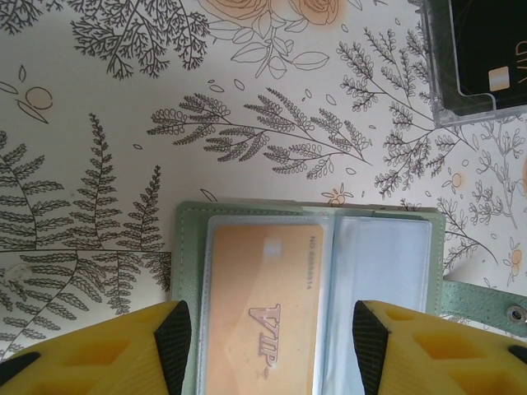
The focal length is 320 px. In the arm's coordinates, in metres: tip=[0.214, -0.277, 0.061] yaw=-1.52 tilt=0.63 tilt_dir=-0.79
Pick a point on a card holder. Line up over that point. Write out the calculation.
Card holder: at (188, 247)
Where the gripper would land: (222, 277)
Gap right in the image ~ -0.013 m
Gap up in the image ~ 0.014 m
Image right, in the arm's axes = (cos(yaw), sin(yaw)) = (cos(-1.52), sin(-1.52)) = (0.051, -0.999)
Image up, in the arm's axes = (-sin(yaw), cos(yaw)) = (0.999, 0.051)
Move = gap right * image right + gap up * image up = -0.013 * (0.051, -0.999) + 0.014 * (0.999, 0.051) = (0.013, 0.014) m
New position = tip + move = (0.214, -0.277) + (0.013, 0.014) = (0.227, -0.263) m
Length of the move = sqrt(0.013**2 + 0.014**2) = 0.019 m
Lined up already (within 0.02 m)? 0.019 < 0.02, so yes
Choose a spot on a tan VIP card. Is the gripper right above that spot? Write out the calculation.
Tan VIP card: at (263, 304)
Where the gripper would land: (222, 277)
Gap right in the image ~ 0.019 m
Gap up in the image ~ -0.016 m
Image right, in the arm's axes = (cos(yaw), sin(yaw)) = (cos(-1.52), sin(-1.52)) = (0.051, -0.999)
Image up, in the arm's axes = (-sin(yaw), cos(yaw)) = (0.999, 0.051)
Move = gap right * image right + gap up * image up = 0.019 * (0.051, -0.999) + (-0.016) * (0.999, 0.051) = (-0.015, -0.020) m
New position = tip + move = (0.214, -0.277) + (-0.015, -0.020) = (0.199, -0.297) m
Length of the move = sqrt((-0.015)**2 + (-0.020)**2) = 0.025 m
Lined up (within 0.02 m)? 0.025 >= 0.02, so no
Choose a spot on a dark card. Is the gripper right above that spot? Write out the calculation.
Dark card: at (482, 49)
Where the gripper would land: (222, 277)
Gap right in the image ~ 0.142 m
Gap up in the image ~ 0.108 m
Image right, in the arm's axes = (cos(yaw), sin(yaw)) = (cos(-1.52), sin(-1.52)) = (0.051, -0.999)
Image up, in the arm's axes = (-sin(yaw), cos(yaw)) = (0.999, 0.051)
Move = gap right * image right + gap up * image up = 0.142 * (0.051, -0.999) + 0.108 * (0.999, 0.051) = (0.115, -0.136) m
New position = tip + move = (0.214, -0.277) + (0.115, -0.136) = (0.329, -0.413) m
Length of the move = sqrt(0.115**2 + (-0.136)**2) = 0.178 m
Lined up (within 0.02 m)? 0.178 >= 0.02, so no
